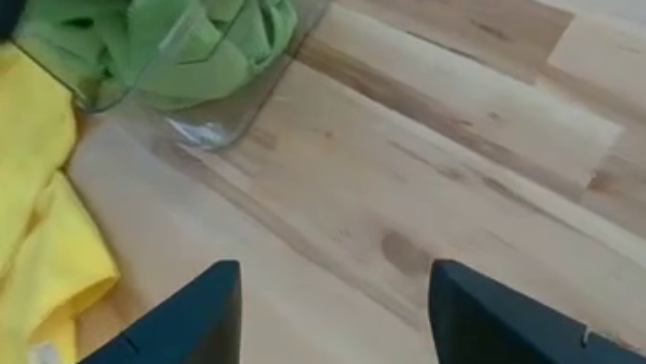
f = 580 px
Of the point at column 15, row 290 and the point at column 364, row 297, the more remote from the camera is the point at column 15, row 290.
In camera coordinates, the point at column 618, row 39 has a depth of 11.7 inches.
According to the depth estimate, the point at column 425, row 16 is 13.5 inches from the camera.
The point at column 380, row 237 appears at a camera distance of 12.6 inches.
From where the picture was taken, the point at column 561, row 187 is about 11.4 inches away.
